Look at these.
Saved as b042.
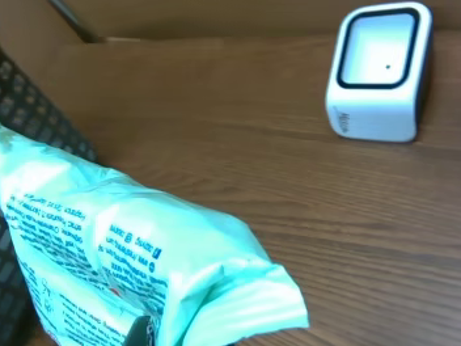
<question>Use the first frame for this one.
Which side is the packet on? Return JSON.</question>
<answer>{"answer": "left"}</answer>
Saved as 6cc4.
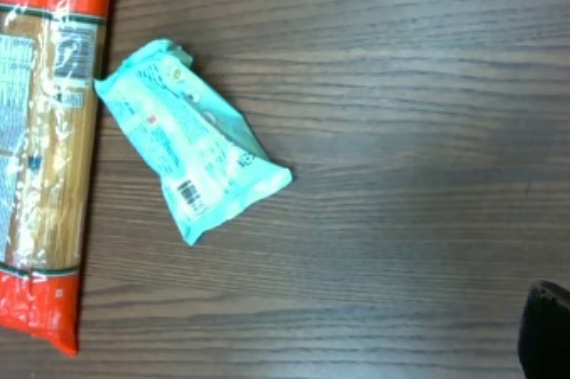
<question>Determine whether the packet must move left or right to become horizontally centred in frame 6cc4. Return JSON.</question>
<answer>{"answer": "right"}</answer>
